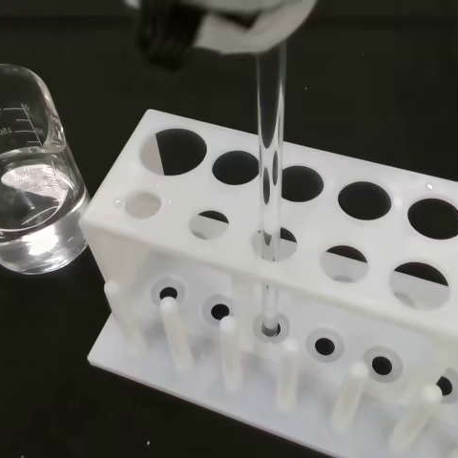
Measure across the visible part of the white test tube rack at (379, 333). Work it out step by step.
True span ≈ 13.2 cm
Edges: (275, 433), (341, 157)
Apparent span = √((341 − 275)² + (433 − 157)²) = 284 px
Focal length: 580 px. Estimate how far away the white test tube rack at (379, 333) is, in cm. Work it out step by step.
Distance = focal length × true span / apparent span = 580 × 13.2 / 284 = 27.0 cm
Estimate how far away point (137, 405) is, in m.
0.290
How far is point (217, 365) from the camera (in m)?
0.293
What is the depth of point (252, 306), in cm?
25.6
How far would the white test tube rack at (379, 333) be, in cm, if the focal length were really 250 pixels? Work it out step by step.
Distance = focal length × true span / apparent span = 250 × 13.2 / 284 = 11.6 cm
